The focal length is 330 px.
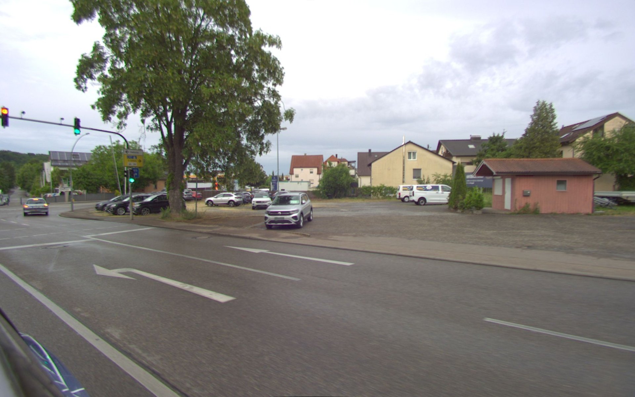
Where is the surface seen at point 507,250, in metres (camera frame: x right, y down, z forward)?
(5.11, 1.36, 8.64)

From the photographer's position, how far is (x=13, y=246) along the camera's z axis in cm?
1116

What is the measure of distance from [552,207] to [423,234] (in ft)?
39.1

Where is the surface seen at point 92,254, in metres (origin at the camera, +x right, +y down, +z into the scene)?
(-6.14, 1.55, 9.19)

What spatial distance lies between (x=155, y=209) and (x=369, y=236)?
60.7 ft

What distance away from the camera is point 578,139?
4617cm

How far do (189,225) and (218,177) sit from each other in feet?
25.8

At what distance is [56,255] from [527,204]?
2237 centimetres

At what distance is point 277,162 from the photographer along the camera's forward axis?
34784 mm

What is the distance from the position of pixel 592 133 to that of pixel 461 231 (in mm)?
47749

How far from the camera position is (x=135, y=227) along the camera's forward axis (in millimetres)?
17987

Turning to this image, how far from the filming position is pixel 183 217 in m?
19.8

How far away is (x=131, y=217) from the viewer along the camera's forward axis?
76.8 feet

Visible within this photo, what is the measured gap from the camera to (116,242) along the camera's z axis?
1185 centimetres

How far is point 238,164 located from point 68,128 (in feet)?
30.3

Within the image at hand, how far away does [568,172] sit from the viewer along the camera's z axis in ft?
61.5

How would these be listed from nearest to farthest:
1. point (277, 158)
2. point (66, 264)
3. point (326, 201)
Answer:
point (66, 264)
point (277, 158)
point (326, 201)

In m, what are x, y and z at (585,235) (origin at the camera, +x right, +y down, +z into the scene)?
(9.49, 1.27, 11.48)

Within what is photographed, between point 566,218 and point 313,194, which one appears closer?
point 566,218

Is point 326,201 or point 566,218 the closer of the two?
point 566,218

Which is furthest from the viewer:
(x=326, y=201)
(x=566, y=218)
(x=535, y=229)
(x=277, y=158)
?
(x=326, y=201)

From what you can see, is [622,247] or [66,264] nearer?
[66,264]

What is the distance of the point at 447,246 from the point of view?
954 cm
